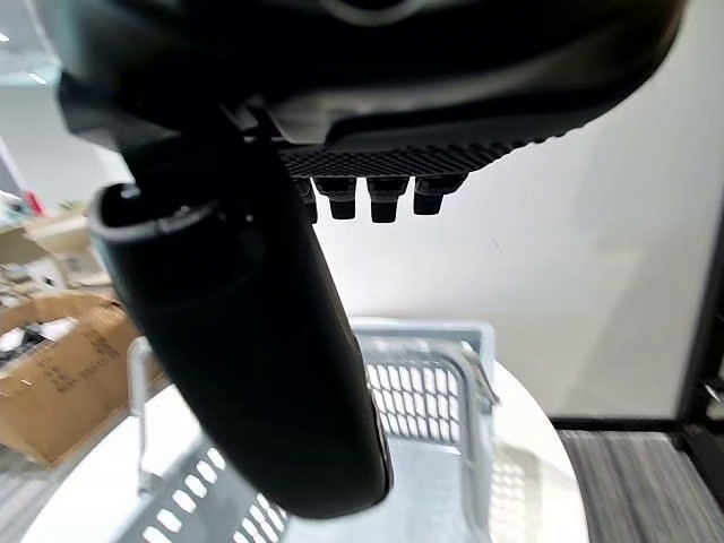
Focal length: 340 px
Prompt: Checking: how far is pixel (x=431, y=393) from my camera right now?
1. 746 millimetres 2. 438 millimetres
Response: 2

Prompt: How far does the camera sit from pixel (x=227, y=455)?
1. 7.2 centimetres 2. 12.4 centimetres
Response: 1

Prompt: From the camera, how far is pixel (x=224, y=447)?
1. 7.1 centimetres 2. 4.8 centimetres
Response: 1

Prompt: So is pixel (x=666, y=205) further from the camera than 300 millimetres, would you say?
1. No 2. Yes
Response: 2

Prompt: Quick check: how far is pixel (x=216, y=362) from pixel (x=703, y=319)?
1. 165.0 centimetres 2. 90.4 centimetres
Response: 2

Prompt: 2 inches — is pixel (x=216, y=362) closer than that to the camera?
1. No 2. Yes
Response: 1

